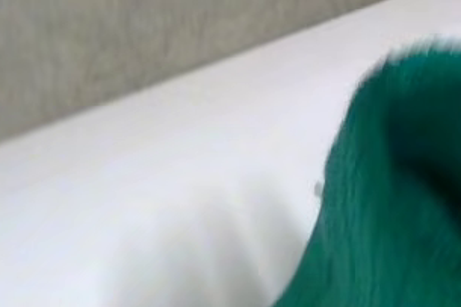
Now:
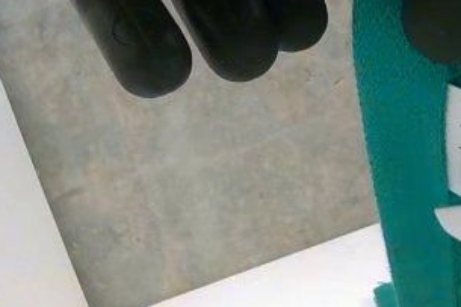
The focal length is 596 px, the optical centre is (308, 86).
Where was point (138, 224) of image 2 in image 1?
out of view
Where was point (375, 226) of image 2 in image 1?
[118, 101]
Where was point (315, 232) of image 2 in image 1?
[56, 108]
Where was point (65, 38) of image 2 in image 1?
out of view
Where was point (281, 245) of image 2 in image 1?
[21, 123]
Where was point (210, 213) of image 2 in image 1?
out of view
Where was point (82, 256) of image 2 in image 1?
out of view
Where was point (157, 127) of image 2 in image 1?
out of view
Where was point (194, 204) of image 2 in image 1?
out of view
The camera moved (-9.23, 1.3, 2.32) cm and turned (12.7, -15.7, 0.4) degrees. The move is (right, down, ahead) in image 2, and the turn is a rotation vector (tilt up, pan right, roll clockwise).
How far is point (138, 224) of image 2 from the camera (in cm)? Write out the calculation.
In image 1: out of view, so can't triangulate
Depth by eye: about 60.2 cm
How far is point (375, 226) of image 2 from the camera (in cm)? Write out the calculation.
In image 1: (118, 101)
Lens distortion: small
Corrected for the turn = (118, 101) rotated by (-12.7, 15.7, -0.4) degrees = (286, 234)
Disparity in x = 286 - 375 = -89 px
Pixels from centre = 286 - 308 = -22 px
Depth = (focal length * move right - pixels from centre * move ahead) / disparity = (596 * (-9.23) - (-22) * 2.32) / (-89) = (-5501.08 - (-51.04)) / (-89) = -5450.04 / (-89) = 61.2 cm
